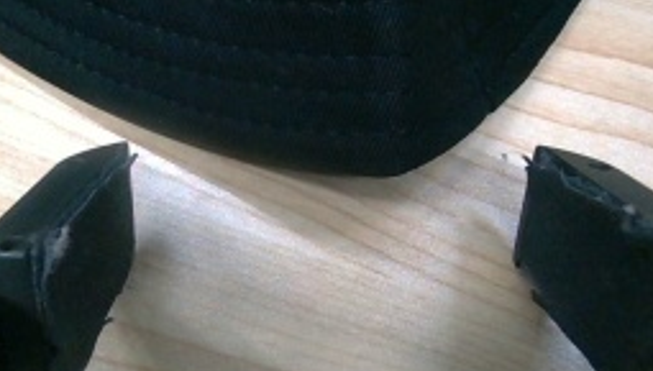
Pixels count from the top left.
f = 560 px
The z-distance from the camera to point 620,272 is 7.3 cm.
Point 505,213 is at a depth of 11.4 cm.
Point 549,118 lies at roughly 12.5 cm from the camera.
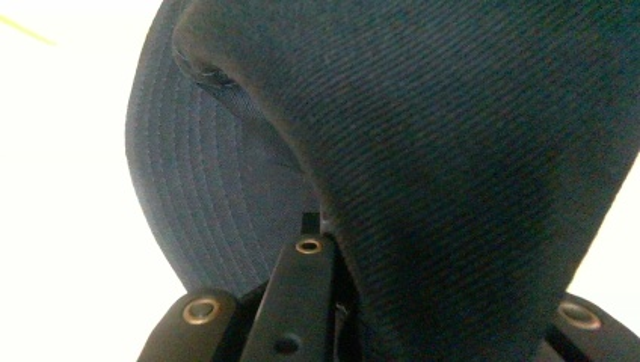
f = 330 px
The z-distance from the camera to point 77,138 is 20.7 cm.
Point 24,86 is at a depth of 20.5 cm.
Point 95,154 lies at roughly 20.8 cm from the camera.
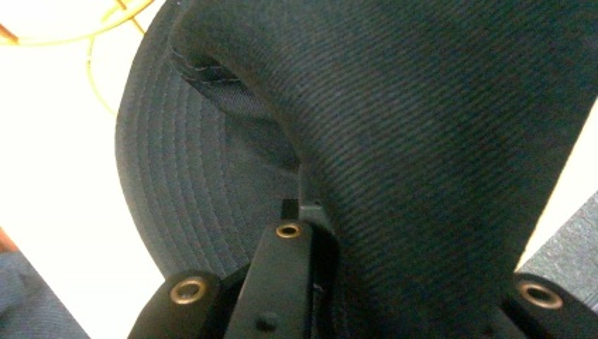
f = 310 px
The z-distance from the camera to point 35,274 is 33.7 cm.
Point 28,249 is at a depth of 29.9 cm.
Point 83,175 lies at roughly 31.0 cm from the camera.
